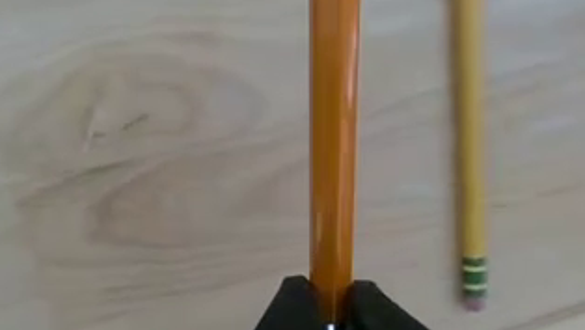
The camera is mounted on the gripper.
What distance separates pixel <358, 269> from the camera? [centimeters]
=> About 20.0 cm from the camera.
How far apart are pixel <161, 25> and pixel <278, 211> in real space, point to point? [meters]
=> Just about 0.065 m.
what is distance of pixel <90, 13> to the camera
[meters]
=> Somewhere near 0.165 m.
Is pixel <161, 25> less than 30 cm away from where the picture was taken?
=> yes
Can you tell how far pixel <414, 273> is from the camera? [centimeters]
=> The depth is 20.7 cm.
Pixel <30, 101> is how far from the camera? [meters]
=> Close to 0.163 m.
